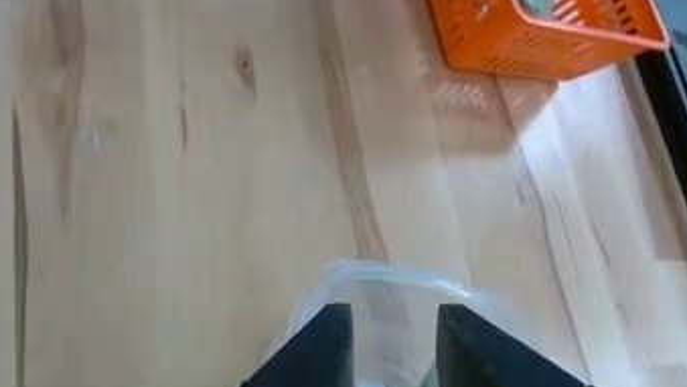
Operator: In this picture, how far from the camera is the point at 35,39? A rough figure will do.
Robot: 23 centimeters
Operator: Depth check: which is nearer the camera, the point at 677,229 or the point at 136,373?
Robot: The point at 136,373
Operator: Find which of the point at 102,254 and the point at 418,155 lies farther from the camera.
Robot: The point at 418,155
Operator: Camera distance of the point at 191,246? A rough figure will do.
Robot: 22 centimeters
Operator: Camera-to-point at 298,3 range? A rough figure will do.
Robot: 29 centimeters
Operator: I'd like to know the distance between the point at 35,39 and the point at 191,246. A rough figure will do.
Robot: 9 centimeters
